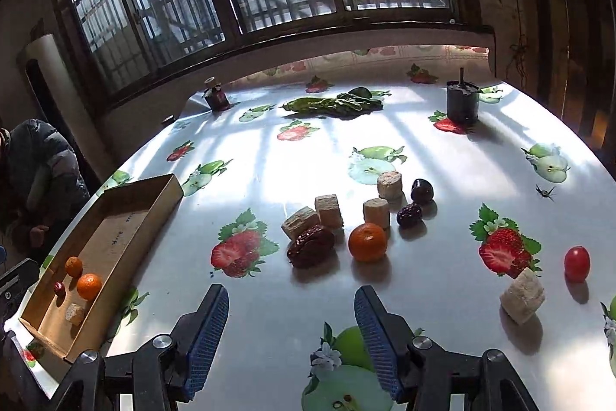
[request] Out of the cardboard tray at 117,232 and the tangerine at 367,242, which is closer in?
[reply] tangerine
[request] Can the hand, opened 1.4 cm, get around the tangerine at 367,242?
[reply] No.
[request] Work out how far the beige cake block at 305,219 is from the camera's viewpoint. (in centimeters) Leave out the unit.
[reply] 24
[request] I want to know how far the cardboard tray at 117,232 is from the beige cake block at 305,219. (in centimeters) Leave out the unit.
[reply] 31
